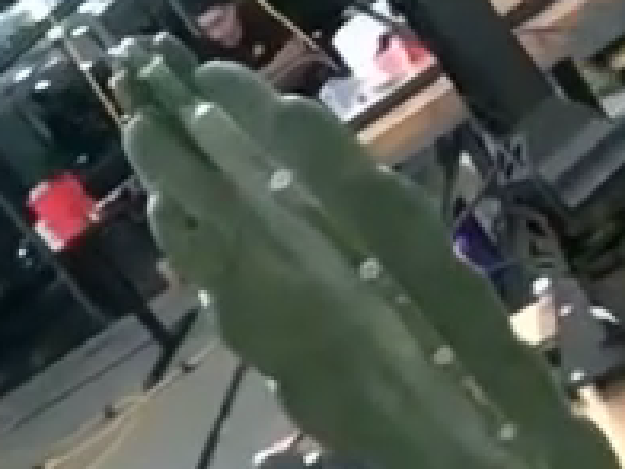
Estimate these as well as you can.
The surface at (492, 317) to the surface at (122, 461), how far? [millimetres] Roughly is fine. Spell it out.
Four thousand one hundred four millimetres
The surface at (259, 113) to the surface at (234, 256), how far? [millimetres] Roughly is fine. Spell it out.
Thirty-nine millimetres
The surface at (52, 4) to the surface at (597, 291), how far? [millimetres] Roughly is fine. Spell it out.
Four thousand three hundred thirty millimetres
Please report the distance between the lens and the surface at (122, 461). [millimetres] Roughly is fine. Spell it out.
Four thousand two hundred three millimetres
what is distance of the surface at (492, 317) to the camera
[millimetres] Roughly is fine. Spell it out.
Two hundred ninety-four millimetres
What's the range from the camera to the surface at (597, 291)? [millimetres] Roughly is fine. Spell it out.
Seven hundred thirty-two millimetres
